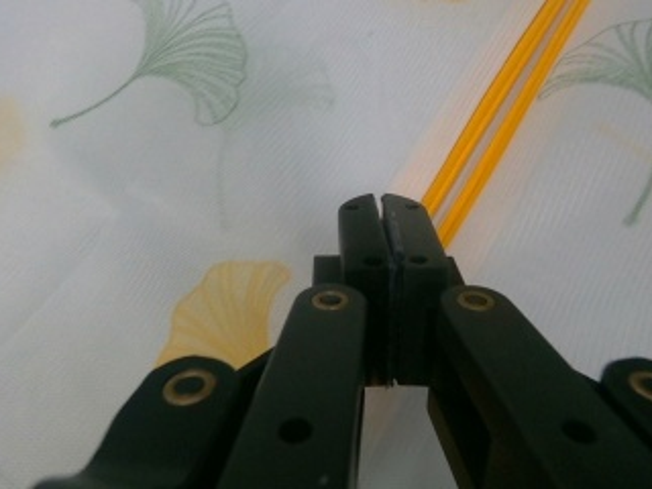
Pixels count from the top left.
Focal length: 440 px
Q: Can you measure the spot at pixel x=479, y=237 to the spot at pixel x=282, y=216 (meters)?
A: 0.051 metres
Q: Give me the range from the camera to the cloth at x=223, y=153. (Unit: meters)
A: 0.123 metres
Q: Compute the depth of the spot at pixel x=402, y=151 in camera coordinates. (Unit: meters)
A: 0.120 metres
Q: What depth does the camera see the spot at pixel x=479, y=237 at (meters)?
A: 0.112 metres
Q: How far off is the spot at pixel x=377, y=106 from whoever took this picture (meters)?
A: 0.125 metres
